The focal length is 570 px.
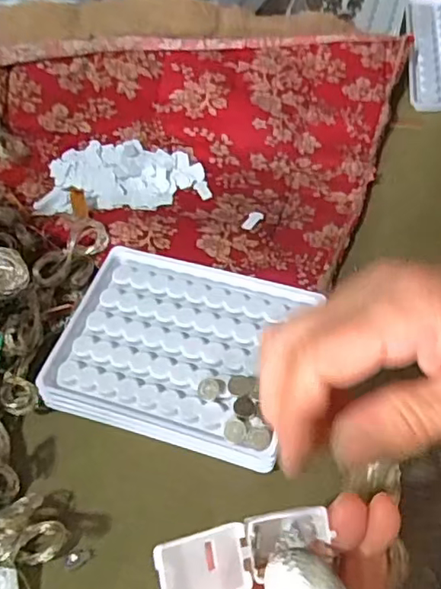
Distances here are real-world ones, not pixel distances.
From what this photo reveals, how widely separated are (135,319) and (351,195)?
0.510 ft

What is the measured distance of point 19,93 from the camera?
42.7 centimetres

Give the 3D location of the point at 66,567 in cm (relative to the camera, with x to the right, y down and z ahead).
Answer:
(-7.2, 12.9, 26.8)

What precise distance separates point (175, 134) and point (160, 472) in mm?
232

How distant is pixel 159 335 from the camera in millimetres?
309

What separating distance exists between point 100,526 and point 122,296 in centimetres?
12.2

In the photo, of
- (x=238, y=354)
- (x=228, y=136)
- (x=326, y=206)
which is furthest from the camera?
(x=228, y=136)

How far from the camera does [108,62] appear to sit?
0.417 metres

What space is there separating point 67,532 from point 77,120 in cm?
28.1

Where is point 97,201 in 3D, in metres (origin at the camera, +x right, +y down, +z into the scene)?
(-0.078, -0.058, 0.386)

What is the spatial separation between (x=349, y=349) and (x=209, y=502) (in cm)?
12.9

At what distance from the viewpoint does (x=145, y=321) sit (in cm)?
31.6

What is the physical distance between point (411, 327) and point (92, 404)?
18.1 centimetres

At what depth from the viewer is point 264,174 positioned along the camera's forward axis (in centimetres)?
38.6

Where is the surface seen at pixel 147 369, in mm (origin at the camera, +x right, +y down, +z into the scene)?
(-37, 40, 299)

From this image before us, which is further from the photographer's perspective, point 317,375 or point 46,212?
point 46,212

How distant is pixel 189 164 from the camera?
0.395m

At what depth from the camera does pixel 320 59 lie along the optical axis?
40.9cm

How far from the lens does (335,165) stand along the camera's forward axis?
0.375 m

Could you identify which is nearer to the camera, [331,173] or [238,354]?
[238,354]

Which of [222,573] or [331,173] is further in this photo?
[331,173]

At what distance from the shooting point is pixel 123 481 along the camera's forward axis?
0.286m

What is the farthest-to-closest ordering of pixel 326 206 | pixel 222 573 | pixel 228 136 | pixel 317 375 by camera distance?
pixel 228 136 → pixel 326 206 → pixel 317 375 → pixel 222 573
